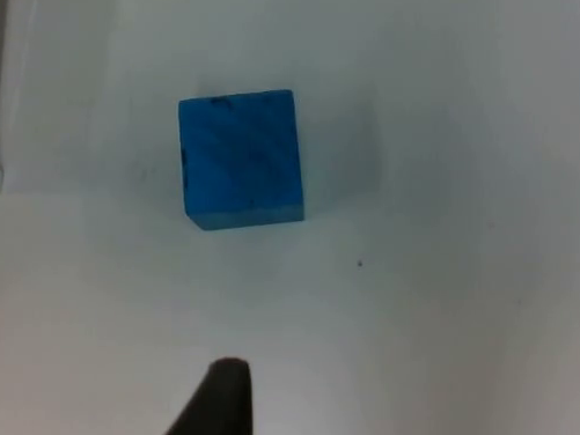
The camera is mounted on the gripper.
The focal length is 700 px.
Tell me the distance from the camera to the spot at pixel x=61, y=365. Measure in cm. Answer in JSON. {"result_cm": 33.3}
Give me the range from the camera to the spot at pixel x=310, y=190. Measure in cm. Answer in JSON. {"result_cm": 34.3}
Has the spot at pixel x=64, y=204 got more than 73 centimeters of space between it and the camera? Answer in JSON. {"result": false}
How far into the scene is the spot at pixel x=284, y=280, counting from the camera, in cm? Answer in JSON. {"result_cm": 33.6}
Compute the depth of the spot at pixel x=388, y=110 in camera coordinates. Measure in cm. Answer in JSON. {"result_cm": 34.9}
